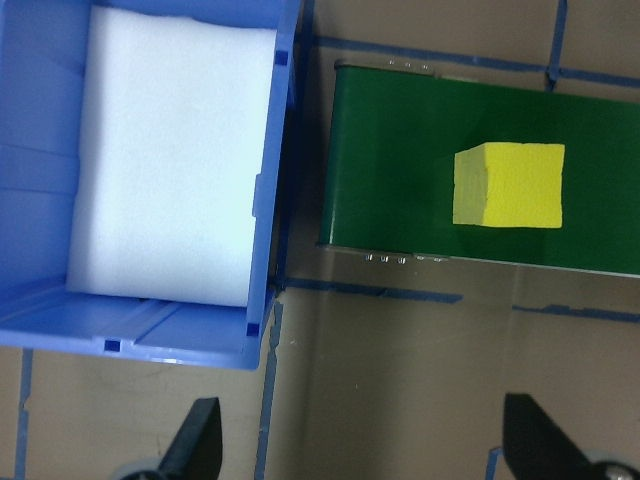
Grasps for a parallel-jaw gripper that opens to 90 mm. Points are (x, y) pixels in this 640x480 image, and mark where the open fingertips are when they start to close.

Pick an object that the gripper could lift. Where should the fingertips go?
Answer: [[499, 235], [508, 138]]

